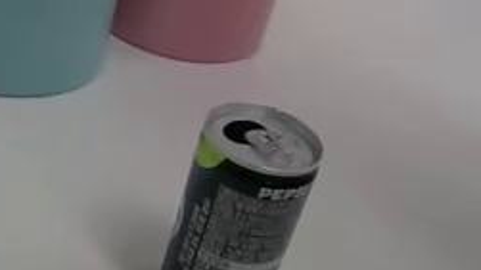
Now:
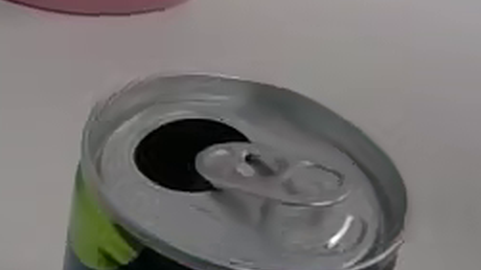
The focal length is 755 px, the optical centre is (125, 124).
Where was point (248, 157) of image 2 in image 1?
[265, 135]
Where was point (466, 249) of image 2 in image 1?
[402, 221]
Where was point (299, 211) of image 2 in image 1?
[280, 154]
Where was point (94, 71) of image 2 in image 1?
[191, 98]
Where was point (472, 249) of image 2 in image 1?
[406, 221]
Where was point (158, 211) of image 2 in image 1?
[230, 147]
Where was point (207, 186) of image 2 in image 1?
[248, 143]
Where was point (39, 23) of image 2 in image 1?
[156, 64]
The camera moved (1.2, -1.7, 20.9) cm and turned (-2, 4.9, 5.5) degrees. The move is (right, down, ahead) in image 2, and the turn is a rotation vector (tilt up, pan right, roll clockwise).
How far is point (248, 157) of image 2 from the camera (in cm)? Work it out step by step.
Match in image 1: (265, 135)
Lens distortion: small
Corrected for the turn = (265, 135) rotated by (2, -4.9, -5.5) degrees = (198, 98)
Parallax in y = 98 − 157 = -59 px
Pixels from centre = 98 − 124 = -26 px
Depth = (focal length × move down − pixels from centre × move ahead) ÷ parallax = (755 × (-1.7) − (-26) × 20.9) ÷ (-59) = (-1283.5 − (-543.4)) ÷ (-59) = -740.1 ÷ (-59) = 12.5 cm
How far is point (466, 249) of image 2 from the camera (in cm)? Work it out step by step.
Match in image 1: (402, 221)
Lens distortion: small
Corrected for the turn = (402, 221) rotated by (2, -4.9, -5.5) degrees = (337, 169)
Parallax in x = 337 − 466 = -129 px
Pixels from centre = 337 − 125 = 212 px
Depth = (focal length × move right − pixels from centre × move ahead) ÷ parallax = (755 × 1.2 − 212 × 20.9) ÷ (-129) = (906 − 4430.8) ÷ (-129) = -3524.8 ÷ (-129) = 27.3 cm
